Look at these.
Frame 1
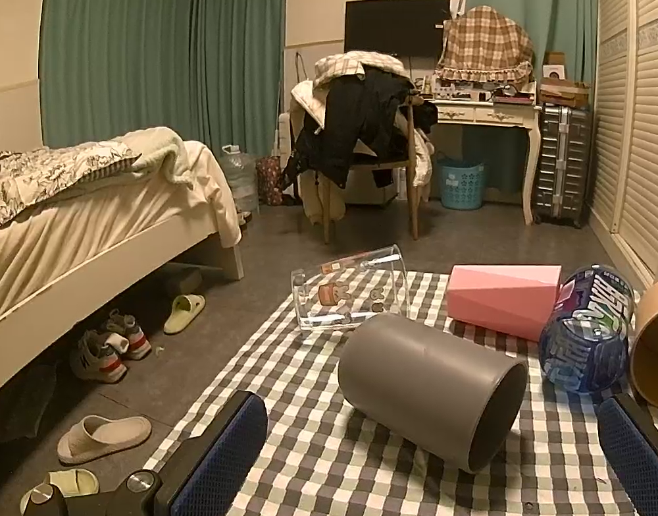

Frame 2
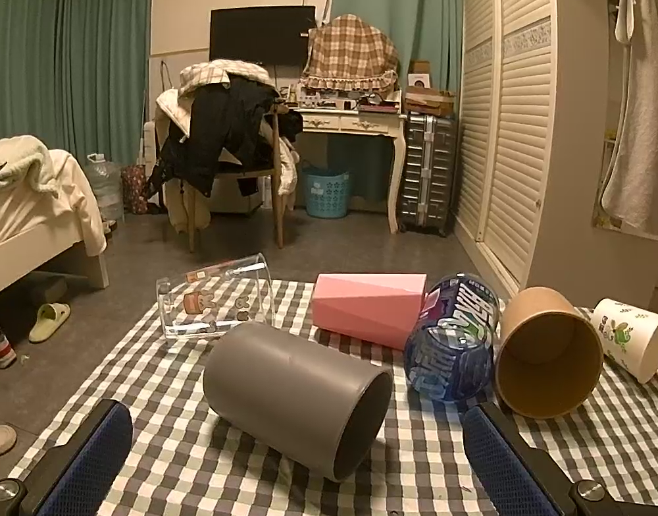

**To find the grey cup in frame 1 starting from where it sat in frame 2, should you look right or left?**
right

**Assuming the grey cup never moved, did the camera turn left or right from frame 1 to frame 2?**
right

